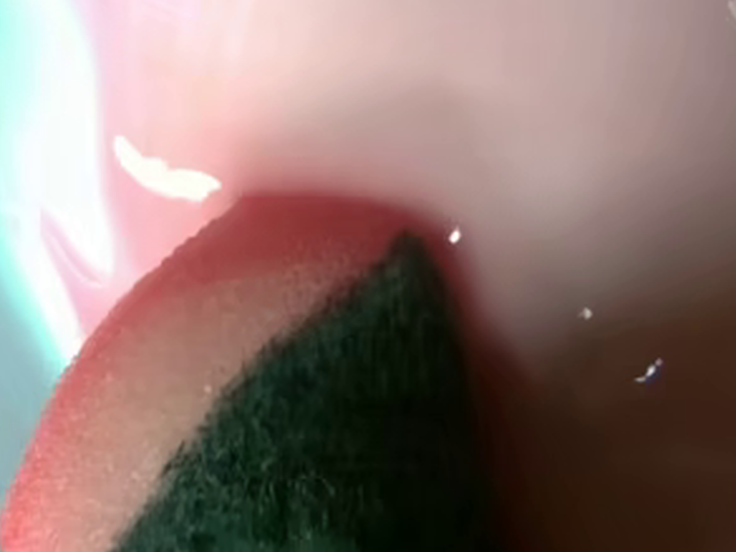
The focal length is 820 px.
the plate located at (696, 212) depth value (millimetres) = 65
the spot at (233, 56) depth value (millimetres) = 87
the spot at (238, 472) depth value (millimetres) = 75
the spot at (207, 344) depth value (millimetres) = 80
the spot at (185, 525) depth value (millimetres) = 77
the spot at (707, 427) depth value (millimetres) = 71
